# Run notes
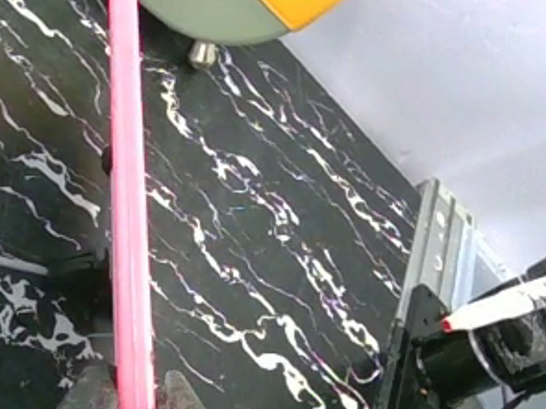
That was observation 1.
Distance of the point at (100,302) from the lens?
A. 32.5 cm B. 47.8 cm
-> B. 47.8 cm
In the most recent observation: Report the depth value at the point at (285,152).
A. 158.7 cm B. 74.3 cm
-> B. 74.3 cm
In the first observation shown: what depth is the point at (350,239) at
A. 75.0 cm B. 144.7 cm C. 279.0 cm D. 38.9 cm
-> A. 75.0 cm
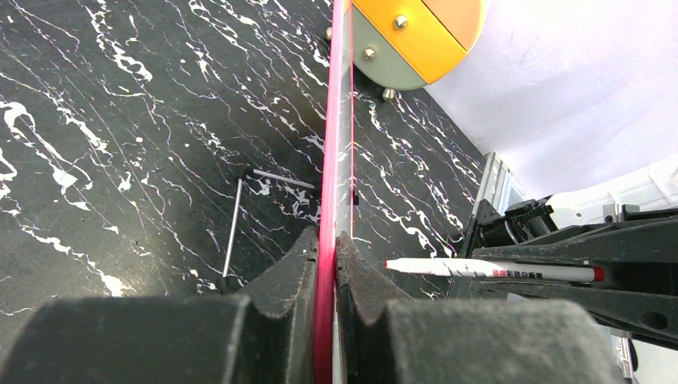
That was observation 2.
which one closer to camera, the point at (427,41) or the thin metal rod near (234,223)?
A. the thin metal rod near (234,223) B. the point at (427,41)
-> A. the thin metal rod near (234,223)
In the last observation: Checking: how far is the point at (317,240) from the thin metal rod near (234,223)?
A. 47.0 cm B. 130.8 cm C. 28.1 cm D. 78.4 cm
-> C. 28.1 cm
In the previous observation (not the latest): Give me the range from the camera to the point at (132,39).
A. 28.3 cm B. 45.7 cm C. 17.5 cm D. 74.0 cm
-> C. 17.5 cm
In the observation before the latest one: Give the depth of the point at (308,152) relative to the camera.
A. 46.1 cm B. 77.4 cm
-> B. 77.4 cm
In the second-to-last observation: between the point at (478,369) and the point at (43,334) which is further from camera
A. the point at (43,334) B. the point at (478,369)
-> B. the point at (478,369)
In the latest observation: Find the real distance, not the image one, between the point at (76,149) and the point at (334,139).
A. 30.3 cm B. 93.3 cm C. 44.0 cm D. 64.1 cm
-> A. 30.3 cm
